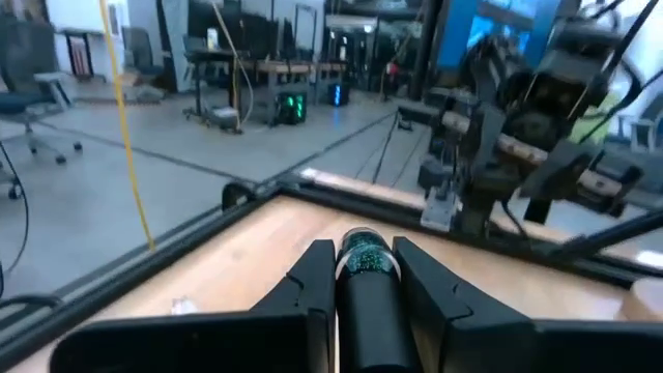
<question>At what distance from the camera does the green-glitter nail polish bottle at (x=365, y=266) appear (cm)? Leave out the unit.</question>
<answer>8.8</answer>
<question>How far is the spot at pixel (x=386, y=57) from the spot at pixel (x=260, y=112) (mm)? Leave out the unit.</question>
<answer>2313</answer>
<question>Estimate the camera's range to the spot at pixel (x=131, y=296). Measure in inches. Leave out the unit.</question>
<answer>14.7</answer>
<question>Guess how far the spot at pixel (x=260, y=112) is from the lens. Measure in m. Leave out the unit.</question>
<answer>5.078</answer>
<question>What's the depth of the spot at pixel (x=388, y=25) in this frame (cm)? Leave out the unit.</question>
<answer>542.8</answer>
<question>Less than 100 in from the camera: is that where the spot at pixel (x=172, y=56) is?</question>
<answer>no</answer>
